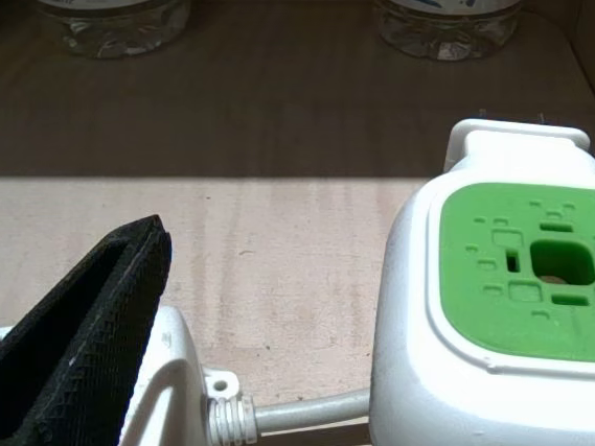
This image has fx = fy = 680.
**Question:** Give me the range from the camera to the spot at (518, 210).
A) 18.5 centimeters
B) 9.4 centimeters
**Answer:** B

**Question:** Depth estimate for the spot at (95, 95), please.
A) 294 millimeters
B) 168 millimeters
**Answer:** A

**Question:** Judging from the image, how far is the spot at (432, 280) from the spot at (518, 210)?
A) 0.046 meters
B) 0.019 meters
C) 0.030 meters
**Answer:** B

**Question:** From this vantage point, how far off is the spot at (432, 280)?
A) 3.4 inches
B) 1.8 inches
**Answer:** A

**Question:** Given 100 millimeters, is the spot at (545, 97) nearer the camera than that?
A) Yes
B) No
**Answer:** B

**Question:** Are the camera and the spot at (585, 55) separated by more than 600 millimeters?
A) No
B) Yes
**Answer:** A

